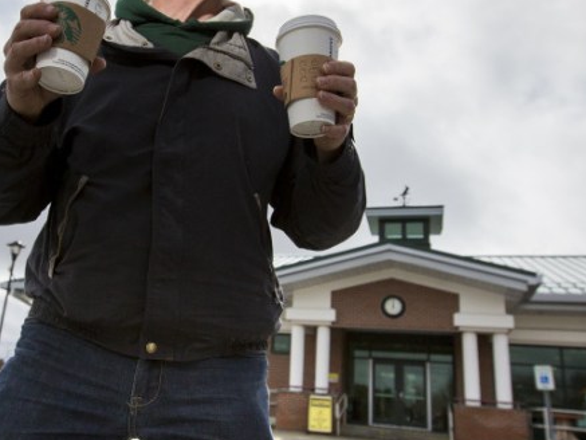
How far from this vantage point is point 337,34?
168 centimetres

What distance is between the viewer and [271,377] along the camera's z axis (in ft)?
68.9

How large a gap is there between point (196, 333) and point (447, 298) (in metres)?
18.0

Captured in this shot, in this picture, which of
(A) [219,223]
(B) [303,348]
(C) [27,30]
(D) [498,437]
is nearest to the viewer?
(C) [27,30]

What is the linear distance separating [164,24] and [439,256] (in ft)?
55.8

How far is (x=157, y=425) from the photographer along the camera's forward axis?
1.39m

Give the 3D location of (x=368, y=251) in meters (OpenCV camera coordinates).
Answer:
(2.46, 1.02, 18.71)

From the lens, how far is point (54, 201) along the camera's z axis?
159cm

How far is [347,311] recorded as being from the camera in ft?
62.9

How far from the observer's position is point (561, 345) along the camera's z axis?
18796 mm

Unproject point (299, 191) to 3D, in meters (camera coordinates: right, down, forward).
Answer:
(0.02, -0.09, 1.75)

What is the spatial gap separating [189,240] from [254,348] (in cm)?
36

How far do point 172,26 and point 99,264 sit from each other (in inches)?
33.7

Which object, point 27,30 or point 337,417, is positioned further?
point 337,417

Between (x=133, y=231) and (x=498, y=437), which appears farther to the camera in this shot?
(x=498, y=437)

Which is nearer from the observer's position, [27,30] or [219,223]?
[27,30]

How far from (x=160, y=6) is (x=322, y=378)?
17.5 m

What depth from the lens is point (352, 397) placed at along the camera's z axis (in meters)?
20.1

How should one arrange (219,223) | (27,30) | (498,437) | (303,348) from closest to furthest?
(27,30)
(219,223)
(498,437)
(303,348)

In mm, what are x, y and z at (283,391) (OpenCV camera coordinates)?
(-331, 5472, 18367)

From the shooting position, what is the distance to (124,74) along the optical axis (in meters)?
1.60

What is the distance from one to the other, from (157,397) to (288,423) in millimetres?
17451

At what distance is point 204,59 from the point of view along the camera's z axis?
160cm
